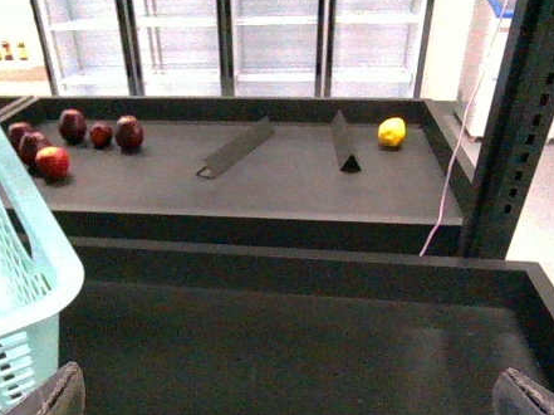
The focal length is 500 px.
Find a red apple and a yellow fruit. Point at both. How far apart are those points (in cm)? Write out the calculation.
Red apple: pixel (53, 159), depth ~ 114.6 cm
Yellow fruit: pixel (391, 128), depth ~ 125.2 cm
Offset across the image ~ 81.3 cm
Depth offset = 125.2 - 114.6 = 10.6 cm
Straight-line distance = sqrt(offset across the image**2 + depth offset**2) = sqrt(81.3**2 + 10.6**2) = 82.0 cm
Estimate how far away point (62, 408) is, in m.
0.09
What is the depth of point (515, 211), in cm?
69.1
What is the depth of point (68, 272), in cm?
32.7
